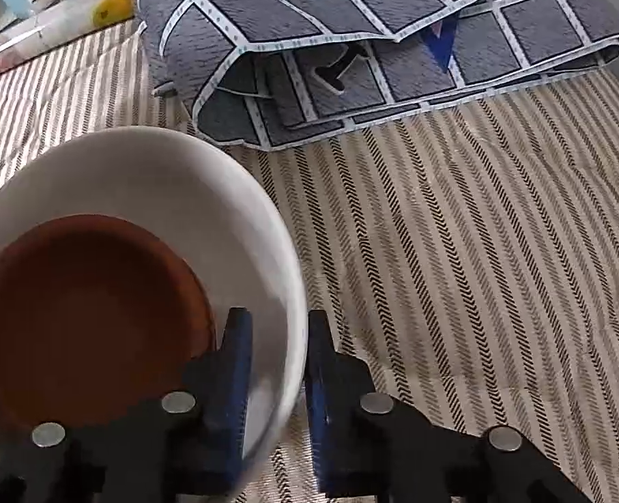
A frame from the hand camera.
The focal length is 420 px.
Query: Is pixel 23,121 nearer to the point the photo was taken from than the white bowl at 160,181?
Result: No.
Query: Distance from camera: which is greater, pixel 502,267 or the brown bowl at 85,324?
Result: Pixel 502,267.
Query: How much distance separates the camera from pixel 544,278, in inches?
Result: 6.0 inches.
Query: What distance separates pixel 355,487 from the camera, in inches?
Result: 2.7 inches.
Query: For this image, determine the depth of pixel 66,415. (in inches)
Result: 4.2 inches.
